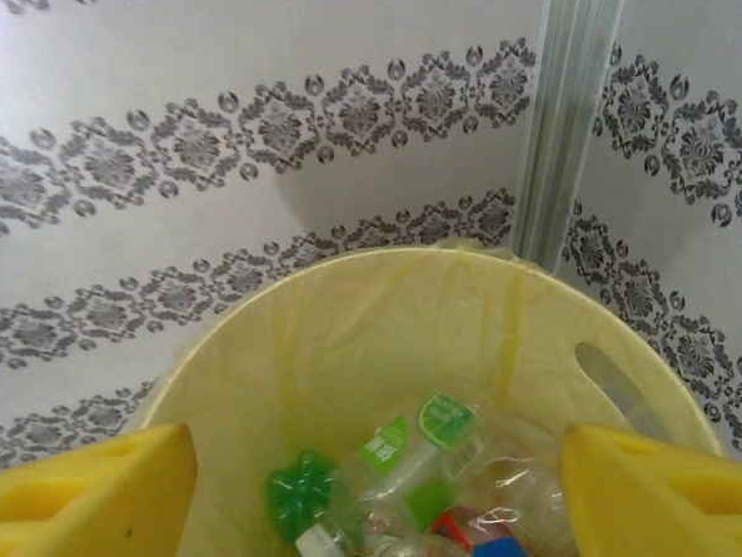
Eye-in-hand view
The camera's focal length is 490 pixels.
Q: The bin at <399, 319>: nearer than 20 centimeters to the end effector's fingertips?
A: no
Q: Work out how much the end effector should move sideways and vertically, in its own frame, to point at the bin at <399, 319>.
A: 1.8 centimeters right; 11.2 centimeters down
